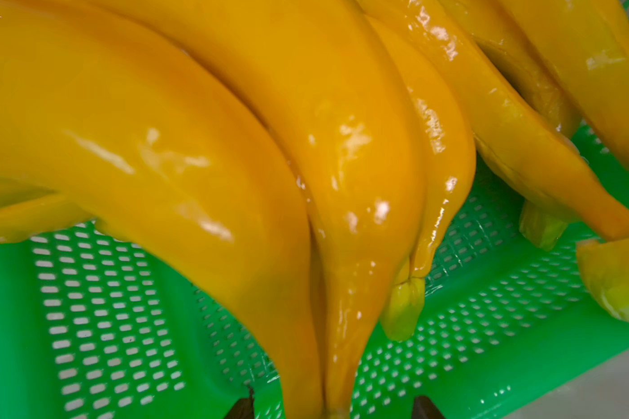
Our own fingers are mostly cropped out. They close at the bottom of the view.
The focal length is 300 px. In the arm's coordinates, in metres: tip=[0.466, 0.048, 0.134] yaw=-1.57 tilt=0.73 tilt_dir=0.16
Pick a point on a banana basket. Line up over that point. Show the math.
Banana basket: at (125, 362)
Spot straight below the gripper: (328, 418)
Gap right in the picture ≈ -0.132 m
Gap up in the picture ≈ 0.007 m
Picture right, in the arm's axes = (cos(yaw), sin(yaw)) = (cos(-1.57), sin(-1.57)) = (0.001, -1.000)
Picture up, in the arm's axes = (-sin(yaw), cos(yaw)) = (1.000, 0.001)
Move = gap right × picture right + gap up × picture up = -0.132 × (0.001, -1.000) + 0.007 × (1.000, 0.001) = (0.007, 0.132) m
Goal = tip + move = (0.466, 0.048) + (0.007, 0.132) = (0.473, 0.180) m
Distance to move = √(0.007² + 0.132²) = 0.132 m
Lined up before moving (within 0.02 m)? 0.132 ≥ 0.02, so no
